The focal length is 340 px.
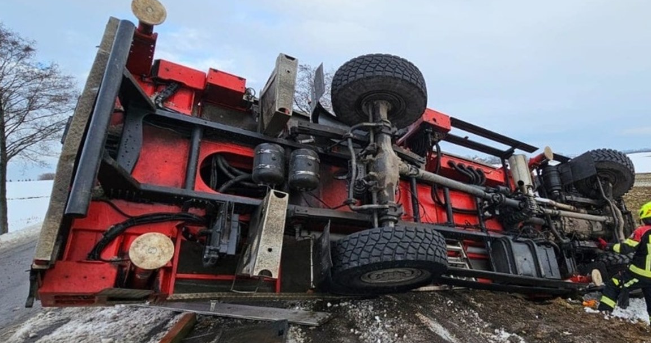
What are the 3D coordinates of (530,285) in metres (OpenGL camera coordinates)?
(2.17, -1.20, -3.66)

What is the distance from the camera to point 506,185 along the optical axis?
5.13 metres

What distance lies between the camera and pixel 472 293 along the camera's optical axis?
156 inches

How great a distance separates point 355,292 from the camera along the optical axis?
2.96 m

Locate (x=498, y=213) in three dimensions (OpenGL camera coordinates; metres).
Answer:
(2.30, -0.55, -4.57)

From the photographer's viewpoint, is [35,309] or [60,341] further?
[35,309]

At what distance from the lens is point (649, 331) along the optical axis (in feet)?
11.4

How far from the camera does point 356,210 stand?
2782 millimetres

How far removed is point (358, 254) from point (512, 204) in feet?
9.31

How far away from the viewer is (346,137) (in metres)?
3.09

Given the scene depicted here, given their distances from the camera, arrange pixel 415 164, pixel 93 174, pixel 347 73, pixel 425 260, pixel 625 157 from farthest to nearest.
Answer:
pixel 625 157
pixel 415 164
pixel 347 73
pixel 425 260
pixel 93 174

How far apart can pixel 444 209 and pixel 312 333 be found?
2.19 meters

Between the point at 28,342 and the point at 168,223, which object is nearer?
the point at 168,223

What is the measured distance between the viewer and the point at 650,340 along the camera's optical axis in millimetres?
3187

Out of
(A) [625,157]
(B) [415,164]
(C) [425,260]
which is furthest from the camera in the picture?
(A) [625,157]

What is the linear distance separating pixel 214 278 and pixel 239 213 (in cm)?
52

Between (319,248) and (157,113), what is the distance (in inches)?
65.9

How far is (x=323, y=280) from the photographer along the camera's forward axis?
8.34ft

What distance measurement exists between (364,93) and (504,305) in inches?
110

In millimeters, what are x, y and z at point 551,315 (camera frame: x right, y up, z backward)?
(2347, -1492, -3601)

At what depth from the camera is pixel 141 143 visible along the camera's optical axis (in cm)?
257

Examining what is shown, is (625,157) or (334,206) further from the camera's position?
(625,157)

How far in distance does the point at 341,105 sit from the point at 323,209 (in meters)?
1.05
